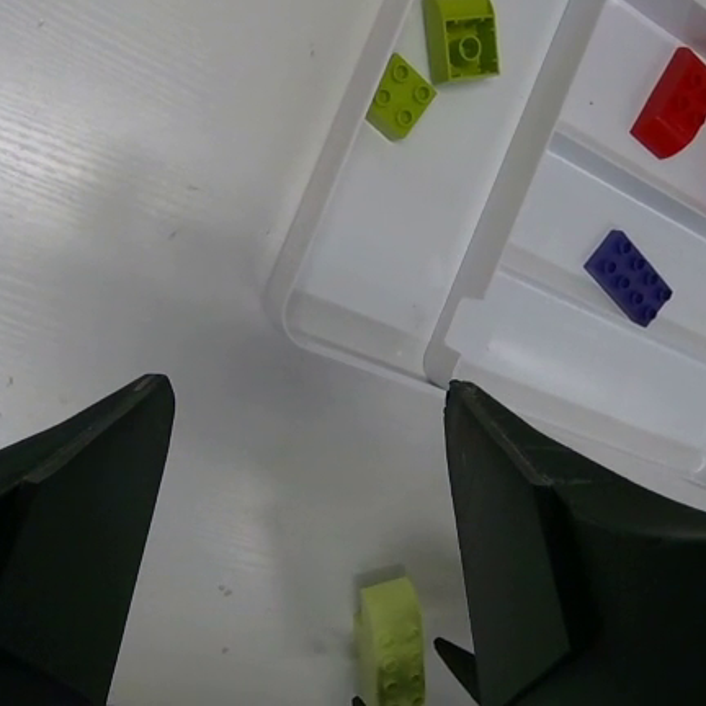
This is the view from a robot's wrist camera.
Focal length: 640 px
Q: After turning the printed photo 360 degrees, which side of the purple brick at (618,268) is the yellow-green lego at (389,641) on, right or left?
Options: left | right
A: left
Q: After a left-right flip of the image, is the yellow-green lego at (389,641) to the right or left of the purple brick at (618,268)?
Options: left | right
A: right
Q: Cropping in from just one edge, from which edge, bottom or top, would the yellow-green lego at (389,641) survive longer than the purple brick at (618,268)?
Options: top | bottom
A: top
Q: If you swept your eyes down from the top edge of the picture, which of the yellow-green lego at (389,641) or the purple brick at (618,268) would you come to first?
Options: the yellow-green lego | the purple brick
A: the purple brick
